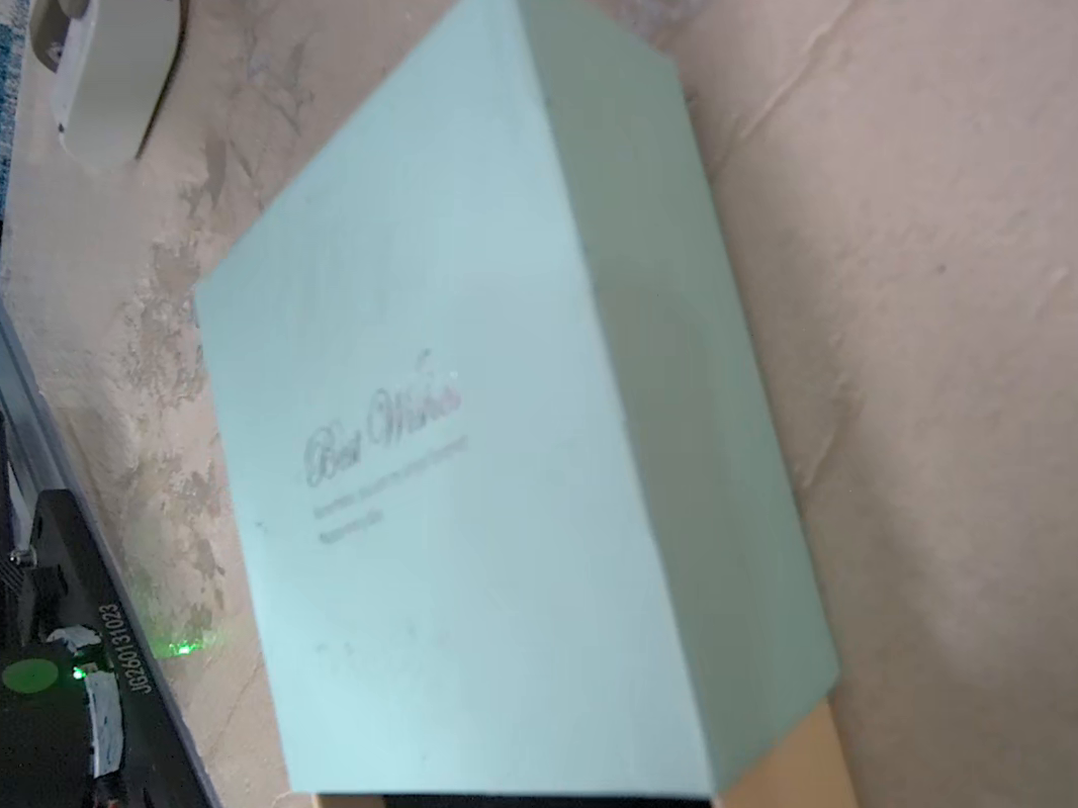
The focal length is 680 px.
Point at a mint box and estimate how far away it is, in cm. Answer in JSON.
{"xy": [530, 559], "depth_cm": 8.2}
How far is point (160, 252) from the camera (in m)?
0.236
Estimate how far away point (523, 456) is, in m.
0.082
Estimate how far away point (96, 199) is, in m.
0.271
